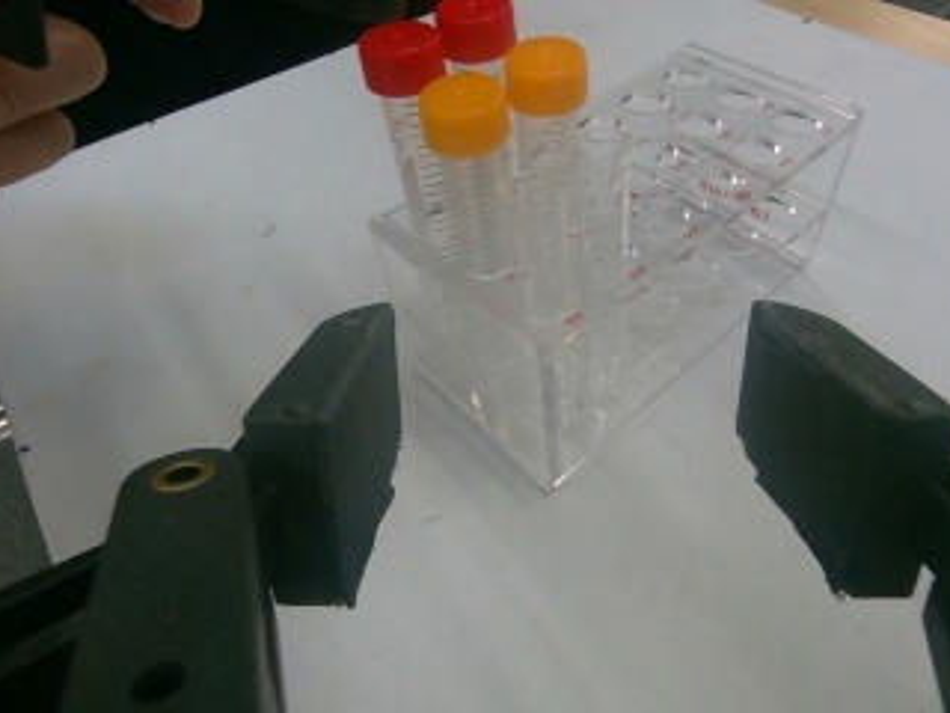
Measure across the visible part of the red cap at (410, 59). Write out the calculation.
Actual size ≈ 2.0 cm
Edges: (360, 59), (443, 59)
Apparent size = 443 − 360 = 83 px
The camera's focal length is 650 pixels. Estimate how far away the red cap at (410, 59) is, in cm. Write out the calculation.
Distance from the camera = focal length × actual size / apparent size = 650 × 2.0 / 83 = 15.7 cm
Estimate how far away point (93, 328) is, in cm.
28.2
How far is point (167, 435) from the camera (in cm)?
24.2
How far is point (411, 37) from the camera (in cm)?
15.7
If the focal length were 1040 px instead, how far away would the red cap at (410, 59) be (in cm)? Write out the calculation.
Distance from the camera = focal length × actual size / apparent size = 1040 × 2.0 / 83 = 25.1 cm
